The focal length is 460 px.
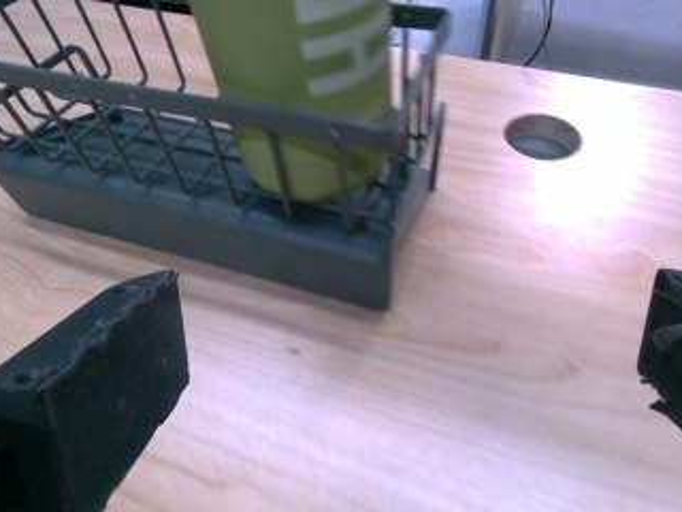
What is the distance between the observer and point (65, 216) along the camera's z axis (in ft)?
0.895

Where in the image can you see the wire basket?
(188, 218)

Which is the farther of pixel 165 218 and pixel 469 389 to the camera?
pixel 165 218

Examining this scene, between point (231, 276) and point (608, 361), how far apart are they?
186mm

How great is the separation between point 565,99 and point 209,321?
0.940 feet

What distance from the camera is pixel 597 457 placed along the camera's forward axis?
172mm

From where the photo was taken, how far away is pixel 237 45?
15.4 centimetres

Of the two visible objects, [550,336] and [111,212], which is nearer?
[550,336]

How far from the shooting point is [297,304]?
0.232 metres

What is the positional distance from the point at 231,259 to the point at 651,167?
25.5 cm

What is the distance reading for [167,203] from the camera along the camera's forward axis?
0.230 meters

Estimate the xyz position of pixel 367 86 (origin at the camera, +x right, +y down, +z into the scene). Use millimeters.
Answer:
(10, -62, 168)

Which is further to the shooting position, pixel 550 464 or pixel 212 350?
pixel 212 350

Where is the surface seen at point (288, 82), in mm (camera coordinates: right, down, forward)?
(-17, -59, 157)

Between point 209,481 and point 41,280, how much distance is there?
15.1 centimetres

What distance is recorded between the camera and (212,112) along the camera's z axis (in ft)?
0.553

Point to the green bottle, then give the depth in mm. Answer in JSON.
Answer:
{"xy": [295, 97], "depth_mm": 161}

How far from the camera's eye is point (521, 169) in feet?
0.921

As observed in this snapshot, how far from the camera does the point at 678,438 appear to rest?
17.3 centimetres
